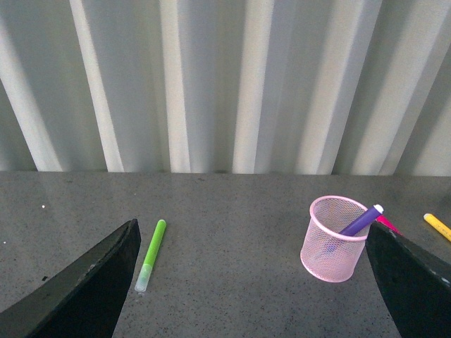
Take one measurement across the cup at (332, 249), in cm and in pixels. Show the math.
Real size: about 12.7 cm
Edge pixels: (326, 281), (344, 197)
Size in the image = sqrt((344 - 326)^2 + (281 - 197)^2) = 86 px
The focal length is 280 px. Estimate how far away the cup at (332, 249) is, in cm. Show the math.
Distance from the camera = focal length * real size / size in the image = 280 * 12.7 / 86 = 41.3 cm
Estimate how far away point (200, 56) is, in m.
0.53
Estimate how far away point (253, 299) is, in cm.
38.0
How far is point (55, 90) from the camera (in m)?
0.56
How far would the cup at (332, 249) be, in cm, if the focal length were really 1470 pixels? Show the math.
Distance from the camera = focal length * real size / size in the image = 1470 * 12.7 / 86 = 217.1 cm
